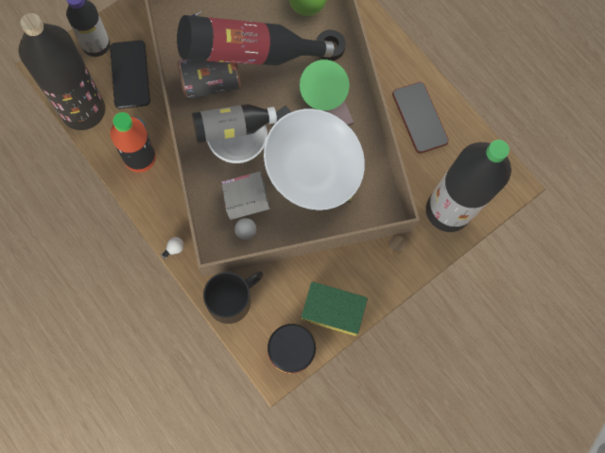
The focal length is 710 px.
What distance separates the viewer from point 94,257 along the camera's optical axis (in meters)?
1.954

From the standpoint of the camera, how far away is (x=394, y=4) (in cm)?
221.2

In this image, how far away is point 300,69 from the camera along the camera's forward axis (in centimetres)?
141.6

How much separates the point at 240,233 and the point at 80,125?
373mm

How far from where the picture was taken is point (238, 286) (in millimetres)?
1291

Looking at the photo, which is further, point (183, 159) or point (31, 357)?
point (31, 357)

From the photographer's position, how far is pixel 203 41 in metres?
1.228

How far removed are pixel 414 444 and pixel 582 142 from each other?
3.348 ft

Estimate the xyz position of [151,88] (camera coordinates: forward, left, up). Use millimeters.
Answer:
(1394, 296, 272)

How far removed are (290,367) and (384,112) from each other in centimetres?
50.2

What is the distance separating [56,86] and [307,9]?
0.509 metres

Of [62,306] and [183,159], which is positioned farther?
[62,306]

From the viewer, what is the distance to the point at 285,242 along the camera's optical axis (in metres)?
1.319

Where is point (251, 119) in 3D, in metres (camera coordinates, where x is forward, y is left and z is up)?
(1.286, 0.092, 0.195)

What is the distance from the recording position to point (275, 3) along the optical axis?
4.770 ft

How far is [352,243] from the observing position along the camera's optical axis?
51.83 inches

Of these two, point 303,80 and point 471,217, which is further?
point 303,80
